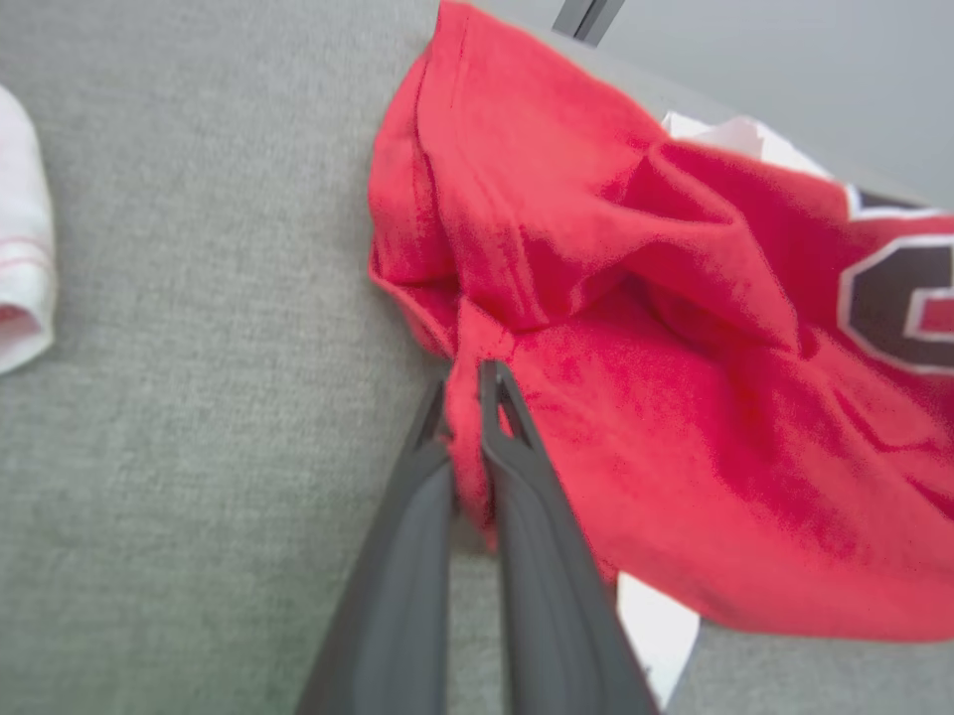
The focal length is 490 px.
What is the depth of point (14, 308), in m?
0.086
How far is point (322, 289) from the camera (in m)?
0.126
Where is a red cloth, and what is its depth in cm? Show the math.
Position in the image: (828, 463)
Edges: (644, 579), (809, 175)
Size in the image = √((809 - 644)² + (579 - 175)²) = 436 px
True size ≈ 11.6 cm
Depth = focal length × true size / size in the image = 490 × 11.6 / 436 = 13.0 cm
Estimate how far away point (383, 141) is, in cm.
14.7
